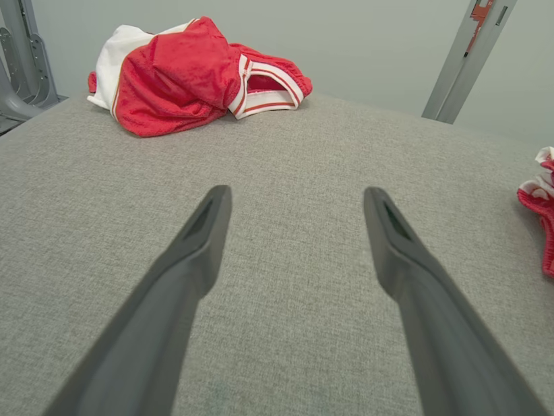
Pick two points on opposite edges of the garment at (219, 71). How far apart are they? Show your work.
Actual size: about 21.4 cm
Endpoints: (95, 85), (294, 64)
Apparent size = sqrt((294 - 95)^2 + (85 - 64)^2) = 200 px
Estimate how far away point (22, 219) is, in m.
0.214
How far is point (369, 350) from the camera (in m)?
0.179
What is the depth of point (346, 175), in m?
0.291
